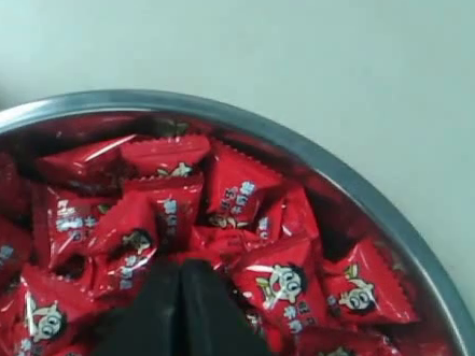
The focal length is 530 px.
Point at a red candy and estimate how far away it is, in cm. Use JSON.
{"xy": [365, 295], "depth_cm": 18.2}
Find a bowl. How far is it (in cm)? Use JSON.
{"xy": [52, 125], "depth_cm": 18.3}
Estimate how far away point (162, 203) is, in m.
0.18
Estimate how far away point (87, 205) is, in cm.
19.3
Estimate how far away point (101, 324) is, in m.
0.18
